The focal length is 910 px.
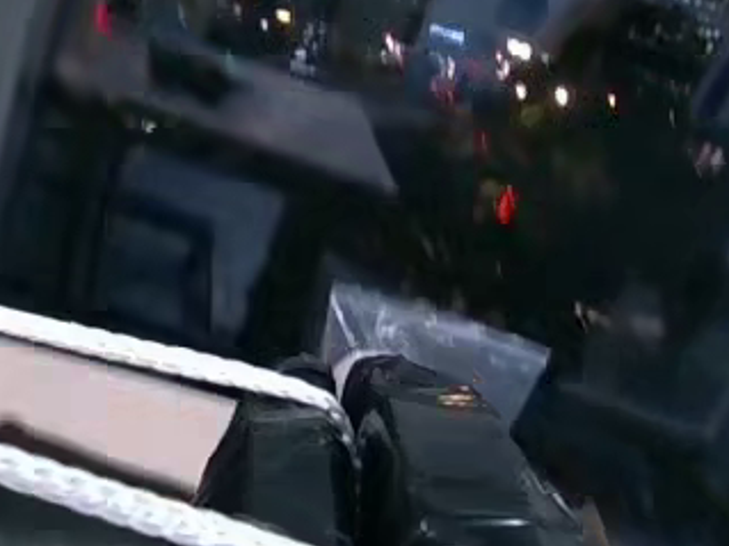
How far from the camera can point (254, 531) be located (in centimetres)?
5.9

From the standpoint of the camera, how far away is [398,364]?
8.6 centimetres

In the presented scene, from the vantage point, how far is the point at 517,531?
0.207 feet

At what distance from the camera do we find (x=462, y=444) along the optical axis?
0.07 metres

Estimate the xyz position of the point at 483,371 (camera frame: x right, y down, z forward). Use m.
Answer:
(0.132, 0.111, 1.036)

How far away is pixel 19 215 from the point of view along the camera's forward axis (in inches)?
34.68

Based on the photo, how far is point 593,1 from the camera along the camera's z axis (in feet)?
3.00

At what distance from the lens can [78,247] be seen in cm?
91.2

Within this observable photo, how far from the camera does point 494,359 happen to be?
1034mm

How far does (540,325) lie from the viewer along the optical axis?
103.1 centimetres
